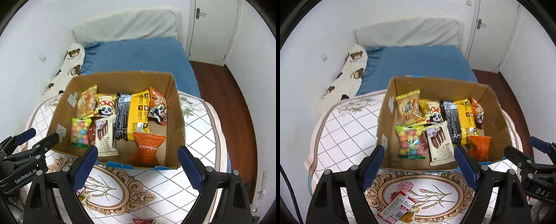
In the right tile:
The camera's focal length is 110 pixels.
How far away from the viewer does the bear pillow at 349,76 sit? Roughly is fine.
0.89 m
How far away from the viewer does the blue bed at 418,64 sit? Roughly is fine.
1.03 m
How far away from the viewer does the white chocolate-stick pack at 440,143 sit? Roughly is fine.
0.28 m
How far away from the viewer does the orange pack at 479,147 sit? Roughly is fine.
0.26 m
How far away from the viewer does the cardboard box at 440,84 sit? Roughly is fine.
0.32 m
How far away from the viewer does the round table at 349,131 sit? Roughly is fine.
0.30 m
